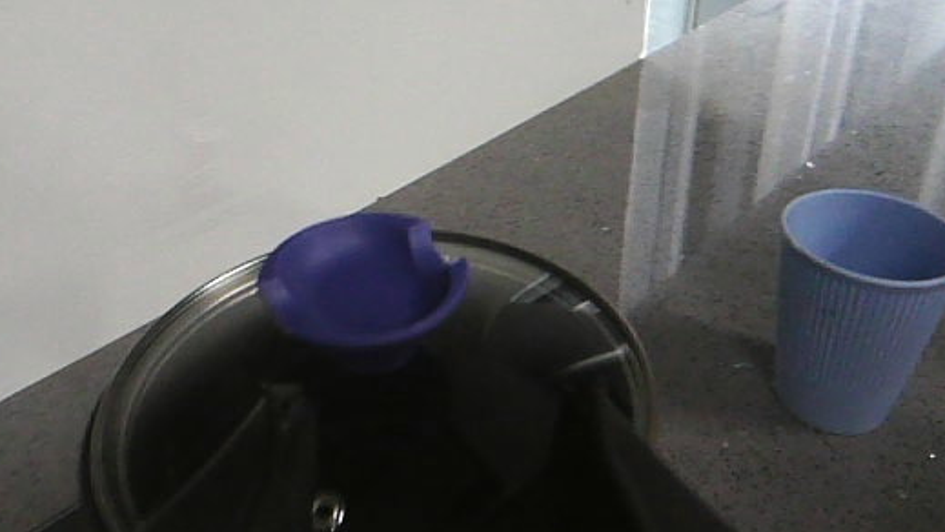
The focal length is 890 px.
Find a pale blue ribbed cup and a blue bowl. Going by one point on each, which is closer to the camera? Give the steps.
Pale blue ribbed cup: at (840, 358), depth ≈ 42.3 cm
Blue bowl: at (357, 285), depth ≈ 26.9 cm
Compare the depths: 26.9 < 42.3
Closer: blue bowl
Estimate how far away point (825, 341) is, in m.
0.423
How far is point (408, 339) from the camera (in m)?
0.236
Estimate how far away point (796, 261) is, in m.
0.422
